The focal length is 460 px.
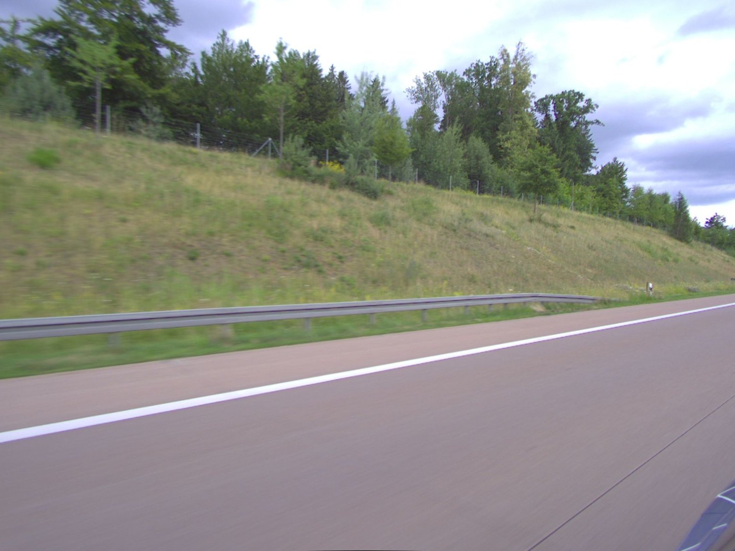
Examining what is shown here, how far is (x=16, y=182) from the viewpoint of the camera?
49.5 feet

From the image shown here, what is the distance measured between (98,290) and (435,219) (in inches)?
887

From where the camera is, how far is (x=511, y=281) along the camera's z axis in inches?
998

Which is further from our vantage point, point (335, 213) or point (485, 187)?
point (485, 187)

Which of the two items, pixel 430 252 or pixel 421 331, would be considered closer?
pixel 421 331

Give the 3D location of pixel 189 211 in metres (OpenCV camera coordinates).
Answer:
(-7.11, -2.46, 18.15)

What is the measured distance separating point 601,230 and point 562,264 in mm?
27833

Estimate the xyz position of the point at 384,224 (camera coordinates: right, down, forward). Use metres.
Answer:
(0.96, -2.79, 25.95)

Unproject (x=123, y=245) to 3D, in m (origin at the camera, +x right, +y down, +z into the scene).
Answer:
(-7.60, -0.88, 14.20)

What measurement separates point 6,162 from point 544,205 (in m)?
52.2

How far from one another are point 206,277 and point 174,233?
2.93 metres

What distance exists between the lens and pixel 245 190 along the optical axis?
22.6m

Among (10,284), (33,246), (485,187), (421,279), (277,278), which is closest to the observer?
(10,284)

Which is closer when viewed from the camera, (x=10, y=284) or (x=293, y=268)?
(x=10, y=284)

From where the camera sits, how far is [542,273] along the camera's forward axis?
93.3ft

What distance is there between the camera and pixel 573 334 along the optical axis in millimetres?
11036

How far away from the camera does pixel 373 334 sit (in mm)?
10927

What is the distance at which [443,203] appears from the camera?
122 feet

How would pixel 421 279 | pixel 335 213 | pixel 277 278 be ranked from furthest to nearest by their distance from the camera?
1. pixel 335 213
2. pixel 421 279
3. pixel 277 278

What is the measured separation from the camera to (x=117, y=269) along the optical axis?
42.9ft

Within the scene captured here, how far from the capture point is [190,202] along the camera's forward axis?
18947 mm

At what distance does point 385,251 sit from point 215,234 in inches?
316

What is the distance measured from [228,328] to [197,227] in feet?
24.6
